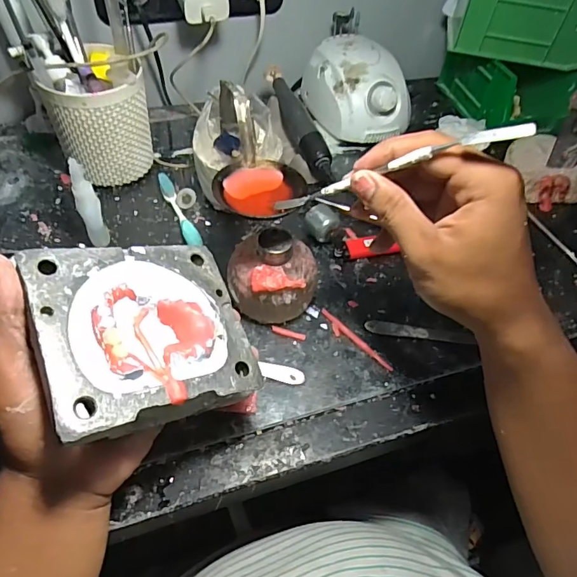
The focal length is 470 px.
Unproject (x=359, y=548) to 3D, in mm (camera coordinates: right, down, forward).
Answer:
(51, 187, 334)

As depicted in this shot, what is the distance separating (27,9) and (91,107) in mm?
128

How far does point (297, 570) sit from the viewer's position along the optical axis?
1.052 ft

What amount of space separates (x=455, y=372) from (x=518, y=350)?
12.2 centimetres

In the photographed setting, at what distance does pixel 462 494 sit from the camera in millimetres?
505

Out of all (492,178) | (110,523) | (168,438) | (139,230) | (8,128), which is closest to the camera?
(492,178)

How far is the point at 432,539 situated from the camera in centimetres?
45.2

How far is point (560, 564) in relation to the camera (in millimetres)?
313

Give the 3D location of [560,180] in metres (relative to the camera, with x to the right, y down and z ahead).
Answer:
(0.298, -0.118, 0.510)

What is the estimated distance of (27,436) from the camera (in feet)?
0.82

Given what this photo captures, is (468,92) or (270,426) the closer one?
(270,426)

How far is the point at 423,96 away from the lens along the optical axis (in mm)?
659

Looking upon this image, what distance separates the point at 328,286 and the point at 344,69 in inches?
10.93

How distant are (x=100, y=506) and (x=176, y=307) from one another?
12.5cm

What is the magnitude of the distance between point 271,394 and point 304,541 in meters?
0.11

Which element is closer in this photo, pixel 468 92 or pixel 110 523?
pixel 110 523

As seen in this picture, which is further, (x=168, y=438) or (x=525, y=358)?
(x=168, y=438)

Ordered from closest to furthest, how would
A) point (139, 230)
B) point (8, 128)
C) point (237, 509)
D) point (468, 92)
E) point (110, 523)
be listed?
point (110, 523) < point (237, 509) < point (139, 230) < point (8, 128) < point (468, 92)

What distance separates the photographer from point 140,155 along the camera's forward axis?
0.49 metres

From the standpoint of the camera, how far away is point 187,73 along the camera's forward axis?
612 millimetres

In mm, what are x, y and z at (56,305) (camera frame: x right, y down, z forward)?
(-131, 10, 263)

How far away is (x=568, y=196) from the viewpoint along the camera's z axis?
20.56 inches

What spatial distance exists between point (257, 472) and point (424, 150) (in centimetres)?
24.0
